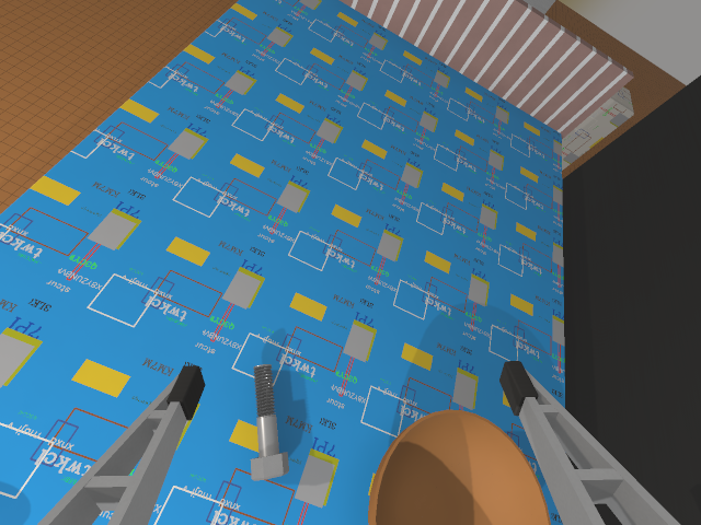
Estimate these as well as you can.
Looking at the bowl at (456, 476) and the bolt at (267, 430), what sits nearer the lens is the bolt.
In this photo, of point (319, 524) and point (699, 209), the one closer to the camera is point (319, 524).
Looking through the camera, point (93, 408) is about 13.6 in away.
